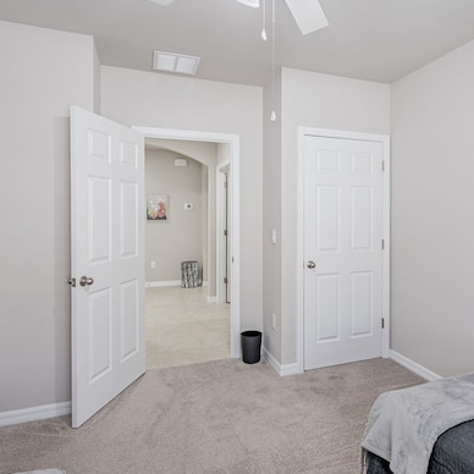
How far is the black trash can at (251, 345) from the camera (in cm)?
351.6
